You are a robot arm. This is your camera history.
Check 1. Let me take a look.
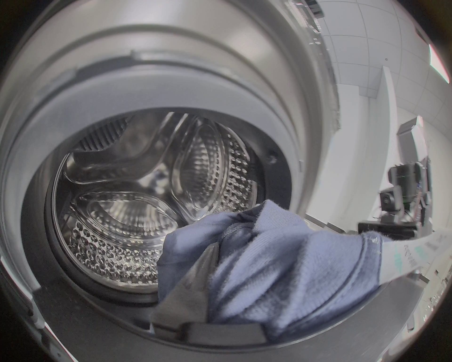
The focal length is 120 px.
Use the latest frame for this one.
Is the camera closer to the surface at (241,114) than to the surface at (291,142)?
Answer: Yes.
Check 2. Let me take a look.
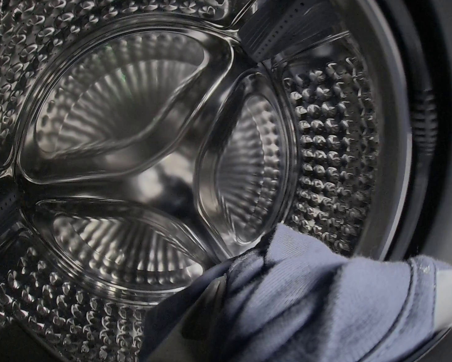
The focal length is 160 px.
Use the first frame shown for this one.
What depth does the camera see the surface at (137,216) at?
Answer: About 0.317 m.
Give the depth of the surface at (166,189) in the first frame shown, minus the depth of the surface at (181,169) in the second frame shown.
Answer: 0.123 m.
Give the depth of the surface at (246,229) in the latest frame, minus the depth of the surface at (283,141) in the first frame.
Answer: 0.227 m.
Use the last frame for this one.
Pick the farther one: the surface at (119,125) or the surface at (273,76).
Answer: The surface at (273,76).
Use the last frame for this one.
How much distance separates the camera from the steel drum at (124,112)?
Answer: About 0.184 m.
